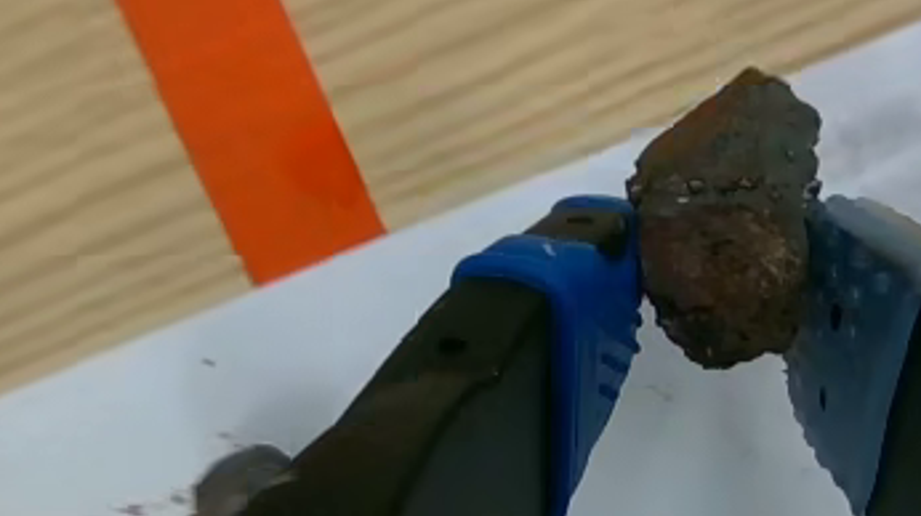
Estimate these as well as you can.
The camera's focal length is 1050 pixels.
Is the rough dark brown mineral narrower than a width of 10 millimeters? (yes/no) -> No.
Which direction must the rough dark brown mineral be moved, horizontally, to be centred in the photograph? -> Left.
